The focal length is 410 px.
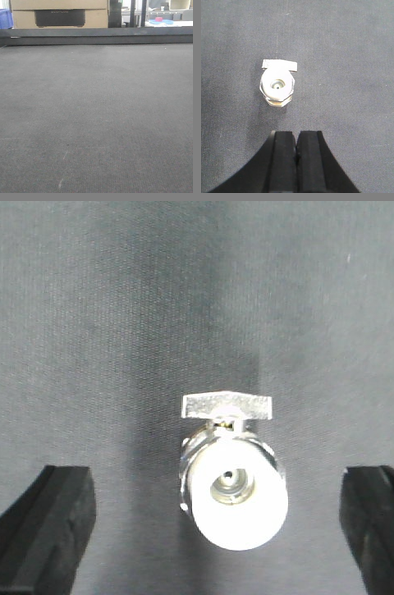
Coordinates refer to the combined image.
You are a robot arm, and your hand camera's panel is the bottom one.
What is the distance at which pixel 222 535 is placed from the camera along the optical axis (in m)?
0.184

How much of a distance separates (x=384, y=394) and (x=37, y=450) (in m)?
0.235

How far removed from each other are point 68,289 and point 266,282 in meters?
0.127

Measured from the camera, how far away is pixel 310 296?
26.9cm

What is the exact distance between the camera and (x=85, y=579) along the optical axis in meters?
0.278

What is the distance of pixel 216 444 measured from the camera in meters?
0.184

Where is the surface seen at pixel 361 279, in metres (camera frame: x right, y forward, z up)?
(0.112, 0.270, 0.081)

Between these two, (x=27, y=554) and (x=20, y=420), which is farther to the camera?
(x=20, y=420)

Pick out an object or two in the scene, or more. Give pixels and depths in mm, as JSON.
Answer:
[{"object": "valve", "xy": [232, 476], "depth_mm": 196}]

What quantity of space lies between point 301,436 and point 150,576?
138mm

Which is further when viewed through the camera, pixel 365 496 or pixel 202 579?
pixel 202 579

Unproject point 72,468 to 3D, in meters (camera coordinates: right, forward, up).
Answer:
(-0.032, 0.108, -0.018)

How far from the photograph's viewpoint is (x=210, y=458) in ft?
0.603

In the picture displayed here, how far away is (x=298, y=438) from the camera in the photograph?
27.7 cm

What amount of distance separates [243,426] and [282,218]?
0.484ft

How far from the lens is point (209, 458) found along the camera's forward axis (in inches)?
7.24

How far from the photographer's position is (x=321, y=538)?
0.284 meters
